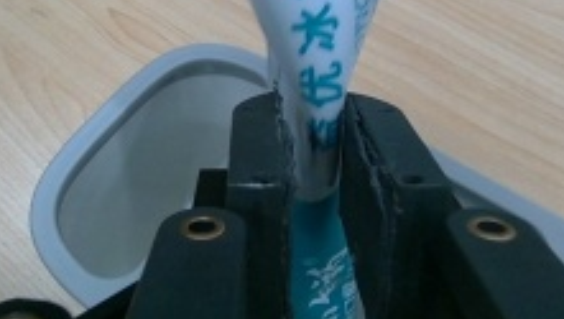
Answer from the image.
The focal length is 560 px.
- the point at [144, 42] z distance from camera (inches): 11.4
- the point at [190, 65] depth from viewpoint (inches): 6.0
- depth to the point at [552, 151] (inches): 11.0
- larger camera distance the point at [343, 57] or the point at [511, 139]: point at [511, 139]
